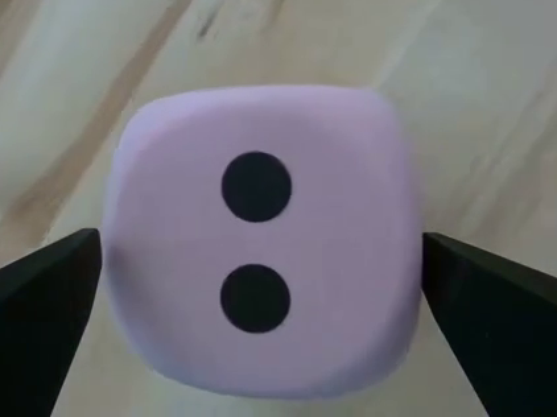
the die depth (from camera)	9.8 cm
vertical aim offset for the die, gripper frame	up: 1.0 cm
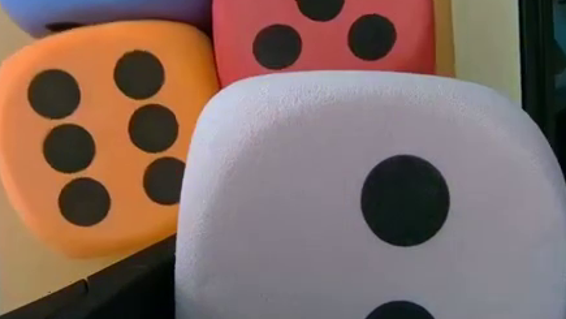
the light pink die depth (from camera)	8.4 cm
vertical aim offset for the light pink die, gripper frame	up: 1.5 cm
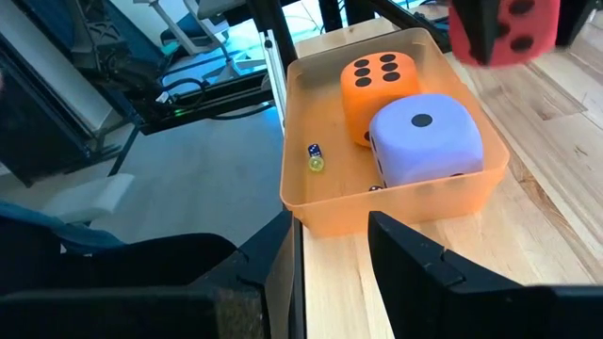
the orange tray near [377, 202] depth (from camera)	25.1 cm
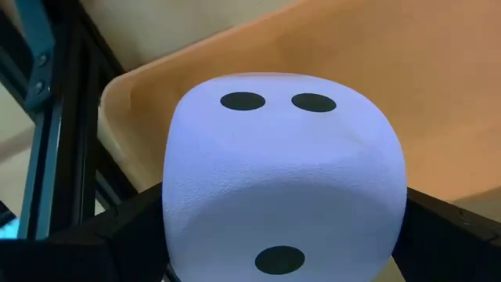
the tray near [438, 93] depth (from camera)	17.1 cm
